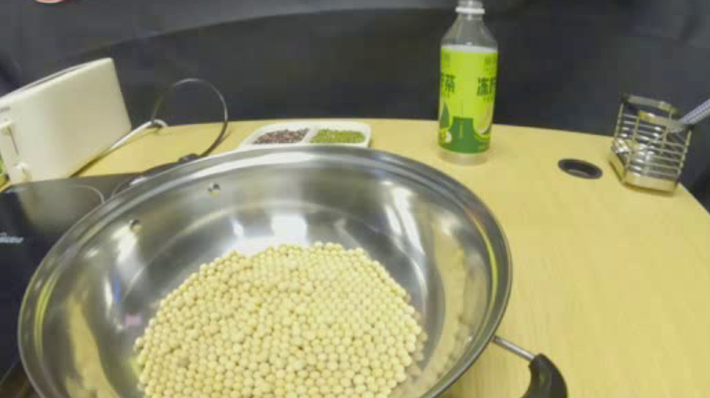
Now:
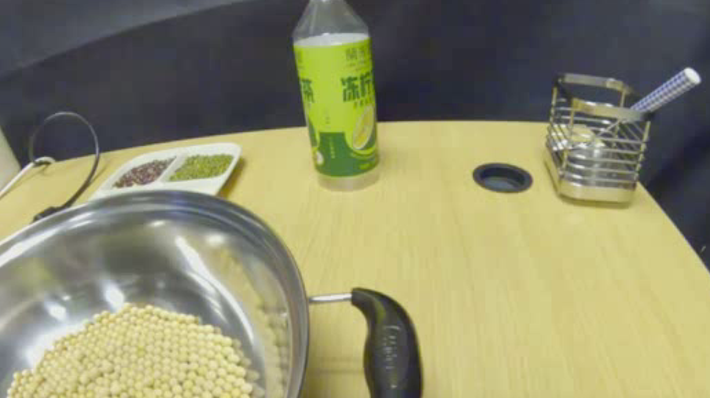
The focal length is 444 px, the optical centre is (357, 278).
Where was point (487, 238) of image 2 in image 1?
[573, 210]
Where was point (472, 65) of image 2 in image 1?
[546, 85]
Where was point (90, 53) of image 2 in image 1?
[212, 34]
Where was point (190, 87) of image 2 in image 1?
[305, 77]
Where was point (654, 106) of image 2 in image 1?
[694, 120]
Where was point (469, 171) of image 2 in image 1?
[554, 162]
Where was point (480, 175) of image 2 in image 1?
[563, 165]
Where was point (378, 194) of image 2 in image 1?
[488, 171]
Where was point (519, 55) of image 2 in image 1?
[584, 81]
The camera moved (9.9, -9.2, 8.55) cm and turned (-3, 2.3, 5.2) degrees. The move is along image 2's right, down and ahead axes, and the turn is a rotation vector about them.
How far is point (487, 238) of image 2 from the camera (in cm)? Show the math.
Same point in image 1: (573, 210)
Lens distortion: too large to triangulate
Depth ≈ 32.3 cm
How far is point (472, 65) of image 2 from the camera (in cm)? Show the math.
Same point in image 1: (546, 85)
Lens distortion: too large to triangulate
Depth ≈ 55.5 cm
